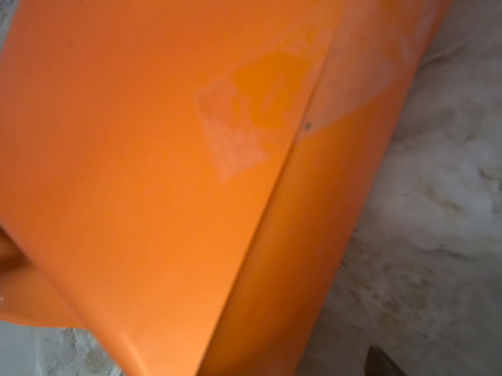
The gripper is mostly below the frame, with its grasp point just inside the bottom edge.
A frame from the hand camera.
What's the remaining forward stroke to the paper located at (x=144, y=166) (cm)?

Approximately 0.6 cm

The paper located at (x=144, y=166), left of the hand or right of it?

Left

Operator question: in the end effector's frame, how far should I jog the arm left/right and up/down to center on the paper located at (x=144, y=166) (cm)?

3.5 cm left and 6.7 cm up

